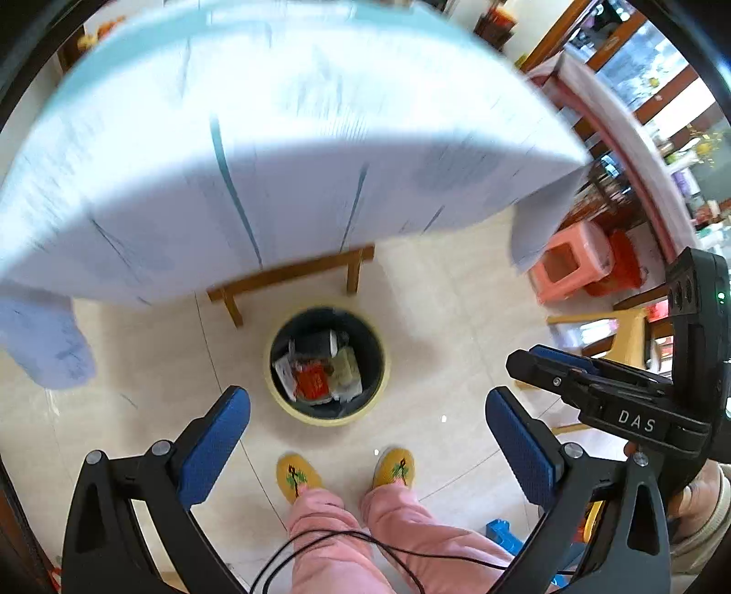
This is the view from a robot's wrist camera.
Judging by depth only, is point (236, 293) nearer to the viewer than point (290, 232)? no
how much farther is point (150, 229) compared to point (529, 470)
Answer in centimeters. approx. 7.8 centimetres
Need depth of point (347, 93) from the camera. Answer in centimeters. approx. 14.9 centimetres
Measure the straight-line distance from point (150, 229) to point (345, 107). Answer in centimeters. approx. 14.9 centimetres
